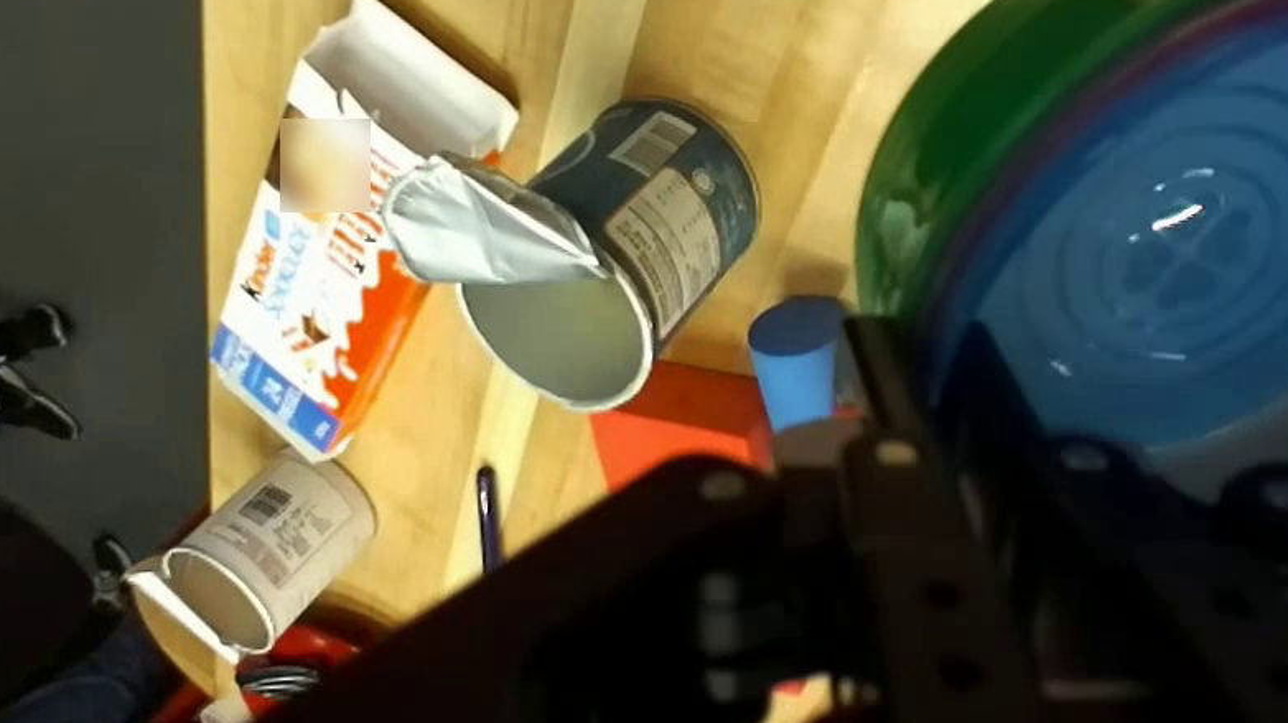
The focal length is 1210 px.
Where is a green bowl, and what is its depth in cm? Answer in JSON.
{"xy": [1096, 4], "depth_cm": 16.1}
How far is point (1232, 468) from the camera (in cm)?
21.9
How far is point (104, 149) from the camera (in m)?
2.489
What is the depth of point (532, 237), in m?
0.362
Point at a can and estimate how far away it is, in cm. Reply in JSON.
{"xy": [649, 177], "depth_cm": 40.6}
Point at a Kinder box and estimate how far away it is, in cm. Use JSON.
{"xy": [320, 305], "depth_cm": 56.4}
